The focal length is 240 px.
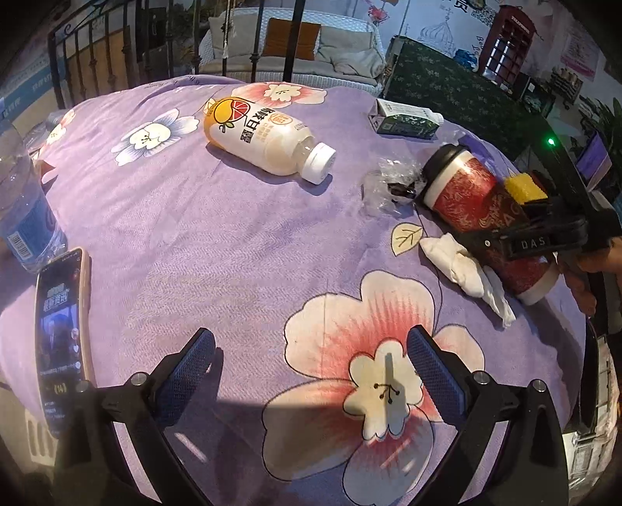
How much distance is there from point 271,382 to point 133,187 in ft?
0.607

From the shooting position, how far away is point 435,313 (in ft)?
0.505

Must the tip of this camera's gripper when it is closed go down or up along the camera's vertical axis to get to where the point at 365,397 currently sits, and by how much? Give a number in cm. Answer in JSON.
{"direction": "down", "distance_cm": 4.2}

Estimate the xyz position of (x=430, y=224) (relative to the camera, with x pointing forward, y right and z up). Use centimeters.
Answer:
(19.4, 10.4, 3.4)

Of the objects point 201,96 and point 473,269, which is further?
point 201,96

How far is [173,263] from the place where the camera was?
0.129 m

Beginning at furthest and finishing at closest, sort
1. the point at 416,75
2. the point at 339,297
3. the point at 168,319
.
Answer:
the point at 416,75 > the point at 339,297 > the point at 168,319

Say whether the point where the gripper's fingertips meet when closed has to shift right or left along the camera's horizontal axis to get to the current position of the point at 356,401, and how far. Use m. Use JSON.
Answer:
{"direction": "right", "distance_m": 0.025}

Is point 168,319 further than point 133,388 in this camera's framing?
Yes

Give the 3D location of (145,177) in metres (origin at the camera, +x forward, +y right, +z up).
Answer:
(0.159, -0.143, 0.072)

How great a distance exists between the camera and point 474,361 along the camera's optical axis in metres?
0.139

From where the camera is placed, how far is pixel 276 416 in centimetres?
10.4

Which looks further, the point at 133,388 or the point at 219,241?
the point at 219,241

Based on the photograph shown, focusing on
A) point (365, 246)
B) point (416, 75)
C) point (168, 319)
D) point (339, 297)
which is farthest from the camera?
point (416, 75)

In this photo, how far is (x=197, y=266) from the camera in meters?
0.131

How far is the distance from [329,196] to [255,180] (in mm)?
60

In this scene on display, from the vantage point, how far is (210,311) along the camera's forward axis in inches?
4.77

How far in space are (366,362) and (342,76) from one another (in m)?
1.392

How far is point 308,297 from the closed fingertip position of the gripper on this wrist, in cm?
1.6

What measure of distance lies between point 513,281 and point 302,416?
0.203m

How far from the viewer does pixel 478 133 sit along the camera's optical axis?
1.837 meters

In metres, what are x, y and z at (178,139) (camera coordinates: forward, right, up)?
(0.190, -0.135, 0.123)

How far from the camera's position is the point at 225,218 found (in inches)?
6.02

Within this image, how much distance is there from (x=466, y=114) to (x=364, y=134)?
248.5cm

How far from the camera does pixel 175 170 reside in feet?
0.548

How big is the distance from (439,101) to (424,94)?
0.556 ft

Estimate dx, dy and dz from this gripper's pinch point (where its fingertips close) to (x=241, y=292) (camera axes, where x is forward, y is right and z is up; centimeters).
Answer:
(0.0, -4.0, 1.8)
